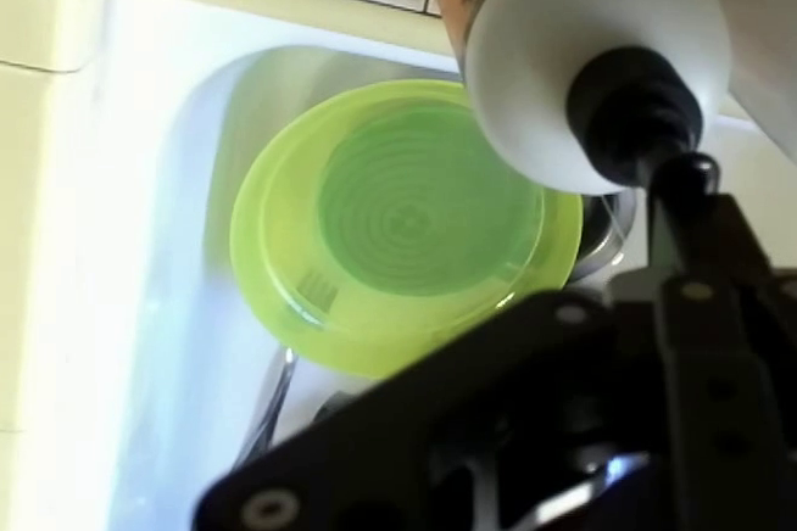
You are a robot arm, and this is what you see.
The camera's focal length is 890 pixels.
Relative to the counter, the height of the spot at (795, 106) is 3.9 inches.
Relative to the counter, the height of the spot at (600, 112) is 5.5 inches.
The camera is 12.4 inches above the counter.
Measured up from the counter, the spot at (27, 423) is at 0.0 inches.
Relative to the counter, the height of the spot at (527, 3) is 4.3 inches.
